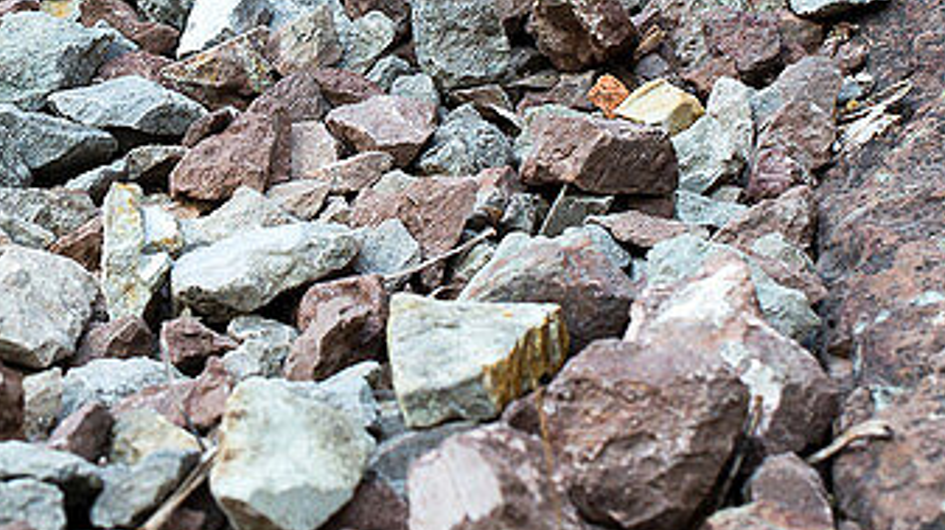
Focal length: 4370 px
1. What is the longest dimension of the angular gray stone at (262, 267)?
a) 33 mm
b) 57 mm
a
